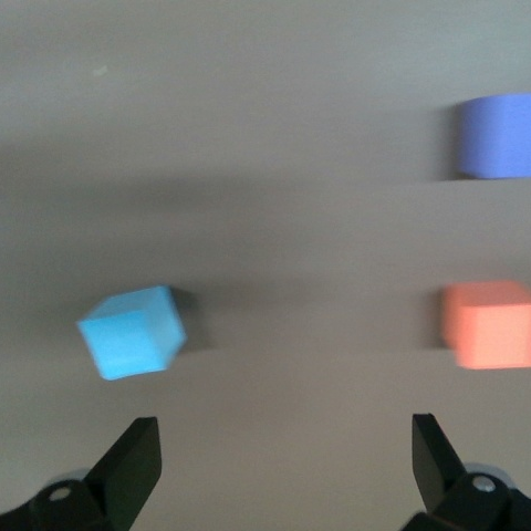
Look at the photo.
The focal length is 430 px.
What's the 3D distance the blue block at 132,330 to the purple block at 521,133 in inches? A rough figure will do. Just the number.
14
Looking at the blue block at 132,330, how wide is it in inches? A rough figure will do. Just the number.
3
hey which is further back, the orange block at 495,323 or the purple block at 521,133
orange block
